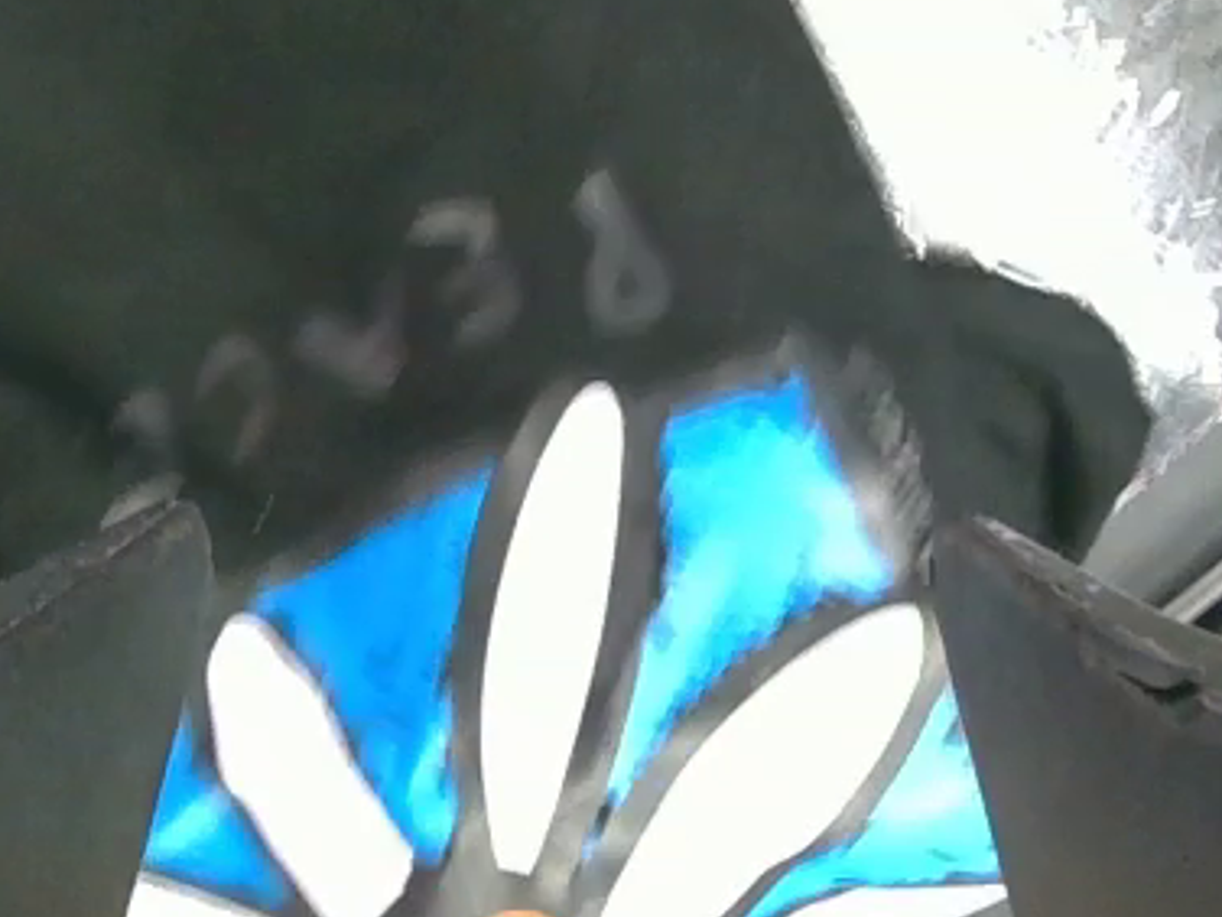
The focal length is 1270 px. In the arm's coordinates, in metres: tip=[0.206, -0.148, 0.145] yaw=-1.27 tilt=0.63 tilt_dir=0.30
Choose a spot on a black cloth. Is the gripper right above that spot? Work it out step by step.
Black cloth: pixel (398, 102)
Where the gripper would land: (579, 320)
Offset right in the image ≈ -0.038 m
Offset up in the image ≈ 0.046 m
Image right, in the arm's axes = (cos(yaw), sin(yaw)) = (cos(-1.27), sin(-1.27)) = (0.296, -0.955)
Image up, in the arm's axes = (-sin(yaw), cos(yaw)) = (0.955, 0.296)
Move = offset right × image right + offset up × image up = -0.038 × (0.296, -0.955) + 0.046 × (0.955, 0.296) = (0.033, 0.050) m
Goal = tip + move = (0.206, -0.148) + (0.033, 0.050) = (0.239, -0.098) m
Length of the move = √(0.033² + 0.050²) = 0.060 m
Lined up (within 0.02 m)? 0.060 ≥ 0.02, so no
